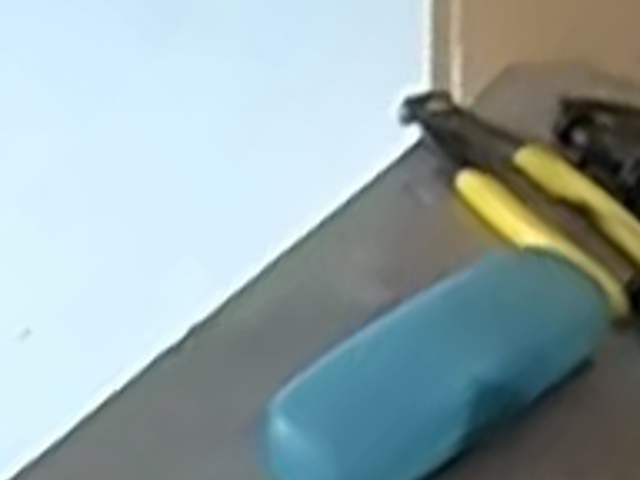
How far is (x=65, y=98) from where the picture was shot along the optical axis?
217.6 cm

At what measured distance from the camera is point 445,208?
2.590 ft

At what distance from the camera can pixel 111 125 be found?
2202 mm

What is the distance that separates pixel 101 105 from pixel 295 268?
149.4 cm

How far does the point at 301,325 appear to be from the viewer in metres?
0.71

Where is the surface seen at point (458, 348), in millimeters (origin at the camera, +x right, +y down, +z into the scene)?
(46, 36, 642)

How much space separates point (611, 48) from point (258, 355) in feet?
1.05

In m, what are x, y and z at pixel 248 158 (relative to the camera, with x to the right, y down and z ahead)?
(-0.082, -0.094, 2.242)

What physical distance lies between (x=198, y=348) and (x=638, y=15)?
0.33m

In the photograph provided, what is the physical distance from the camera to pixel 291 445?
0.61 metres

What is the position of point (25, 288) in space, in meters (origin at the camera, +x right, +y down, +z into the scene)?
(-0.327, 0.053, 2.176)

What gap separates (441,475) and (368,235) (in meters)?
0.17

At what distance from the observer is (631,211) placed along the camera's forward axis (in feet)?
2.56

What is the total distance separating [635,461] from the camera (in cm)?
64.3

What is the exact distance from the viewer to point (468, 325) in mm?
651

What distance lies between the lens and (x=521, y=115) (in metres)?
0.85

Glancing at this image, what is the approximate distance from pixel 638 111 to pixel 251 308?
0.23m
